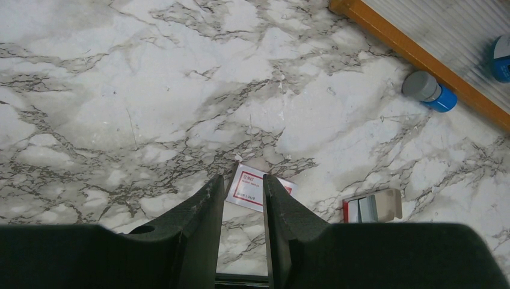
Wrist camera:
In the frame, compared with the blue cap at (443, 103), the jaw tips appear lower.
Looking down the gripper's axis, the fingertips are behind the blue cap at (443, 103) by 160 mm.
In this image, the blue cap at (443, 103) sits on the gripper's right.
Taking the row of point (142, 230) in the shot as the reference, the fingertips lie above it.
